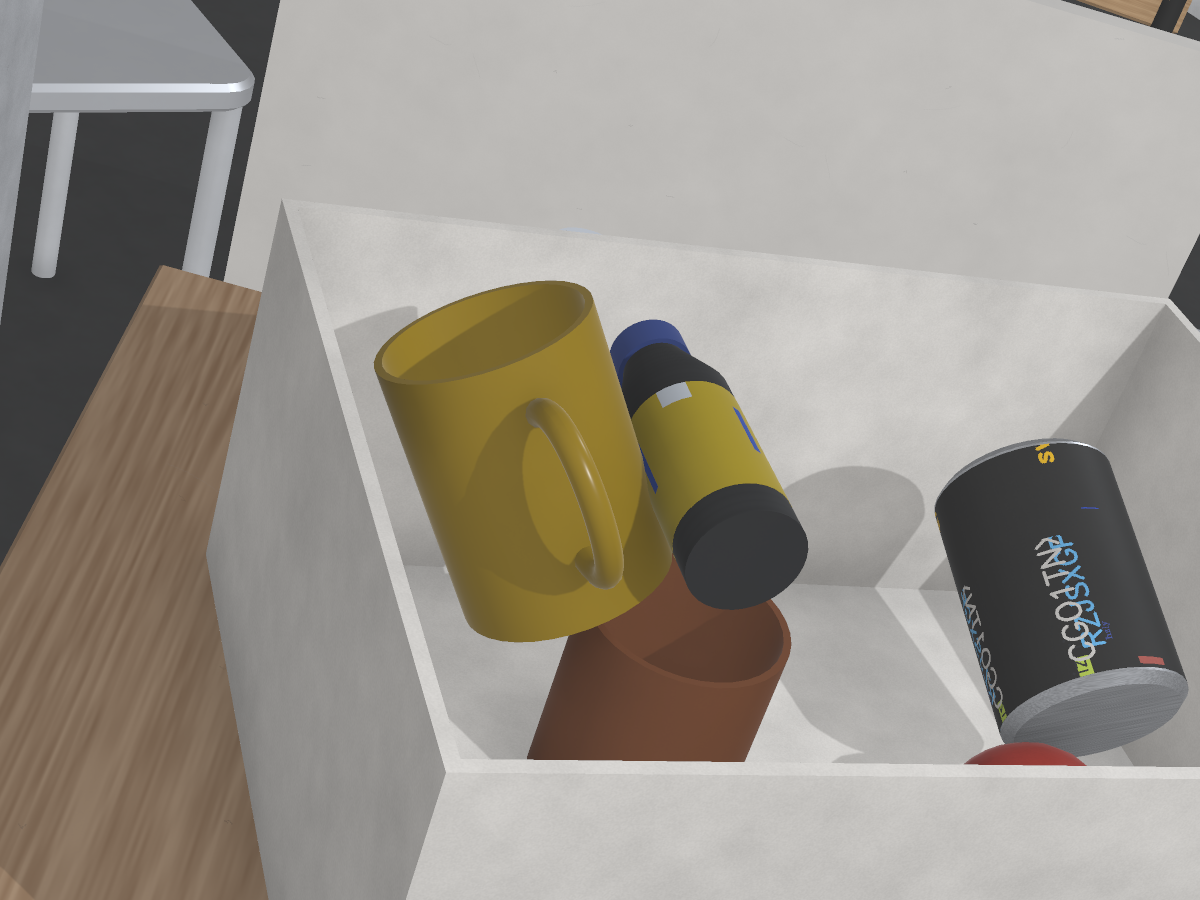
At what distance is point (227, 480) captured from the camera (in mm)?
822

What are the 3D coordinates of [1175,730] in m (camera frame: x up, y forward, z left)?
(-0.120, 0.879, -0.246)

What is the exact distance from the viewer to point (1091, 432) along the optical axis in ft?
3.085

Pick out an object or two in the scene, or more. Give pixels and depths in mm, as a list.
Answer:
- mug (521, 458): 696 mm

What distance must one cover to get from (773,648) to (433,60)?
2.250 ft

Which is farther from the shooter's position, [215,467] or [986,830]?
[215,467]

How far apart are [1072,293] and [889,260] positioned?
1.708 feet

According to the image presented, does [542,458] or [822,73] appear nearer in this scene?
[542,458]

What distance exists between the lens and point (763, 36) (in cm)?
132.4

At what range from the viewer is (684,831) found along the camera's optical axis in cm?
57.4

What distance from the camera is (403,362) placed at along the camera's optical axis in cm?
74.0

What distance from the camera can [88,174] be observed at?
2694 mm

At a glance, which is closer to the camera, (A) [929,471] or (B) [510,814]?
(B) [510,814]

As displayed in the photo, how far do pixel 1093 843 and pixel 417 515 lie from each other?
34.1cm

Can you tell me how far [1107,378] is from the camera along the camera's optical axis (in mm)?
923

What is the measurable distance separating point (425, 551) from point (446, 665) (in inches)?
2.53

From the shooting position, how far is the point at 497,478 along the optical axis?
27.51 inches

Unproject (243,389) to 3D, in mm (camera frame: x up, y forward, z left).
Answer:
(24, 805, 140)
